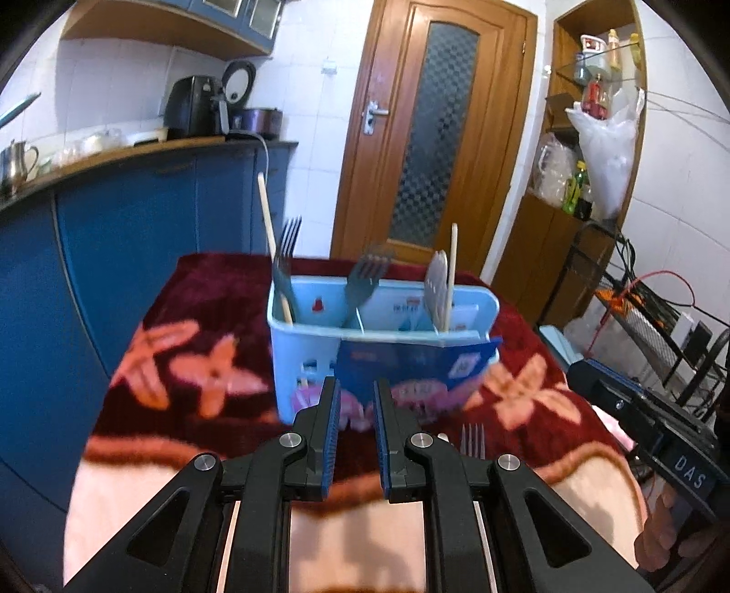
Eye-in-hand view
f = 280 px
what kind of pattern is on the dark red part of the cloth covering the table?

big peach-orange flowers

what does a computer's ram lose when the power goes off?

the data stored in it

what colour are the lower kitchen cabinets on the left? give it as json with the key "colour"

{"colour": "blue"}

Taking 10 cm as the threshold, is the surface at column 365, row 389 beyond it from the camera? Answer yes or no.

Yes.

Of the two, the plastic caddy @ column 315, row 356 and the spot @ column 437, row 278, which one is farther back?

The spot @ column 437, row 278.

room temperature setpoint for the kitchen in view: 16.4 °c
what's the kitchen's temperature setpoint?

16.4 °c

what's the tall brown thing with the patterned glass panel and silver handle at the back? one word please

door

